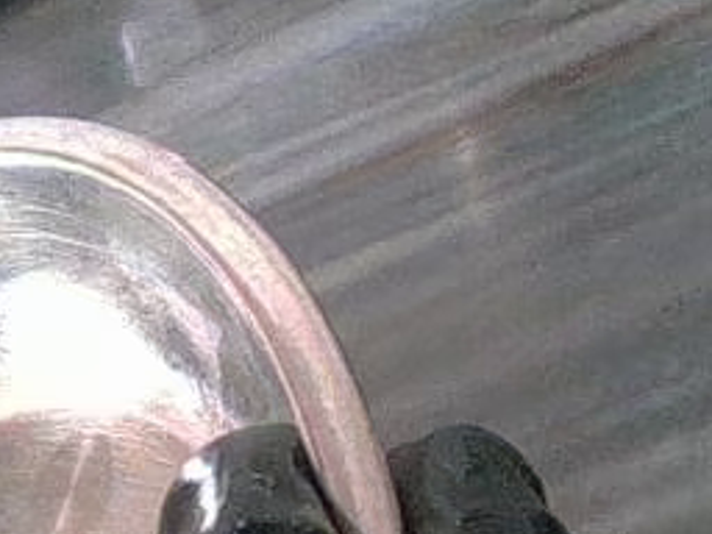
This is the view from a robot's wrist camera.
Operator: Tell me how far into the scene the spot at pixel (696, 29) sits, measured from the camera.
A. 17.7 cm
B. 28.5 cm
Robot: B
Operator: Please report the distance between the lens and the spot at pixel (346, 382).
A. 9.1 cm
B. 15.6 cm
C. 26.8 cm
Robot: A
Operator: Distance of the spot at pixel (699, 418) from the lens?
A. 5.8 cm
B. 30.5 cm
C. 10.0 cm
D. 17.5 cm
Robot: D
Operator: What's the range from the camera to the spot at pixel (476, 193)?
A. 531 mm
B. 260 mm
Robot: B
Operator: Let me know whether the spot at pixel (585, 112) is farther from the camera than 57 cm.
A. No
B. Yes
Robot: A
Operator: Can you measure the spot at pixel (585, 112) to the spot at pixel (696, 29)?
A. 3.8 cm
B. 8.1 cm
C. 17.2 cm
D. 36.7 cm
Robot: A
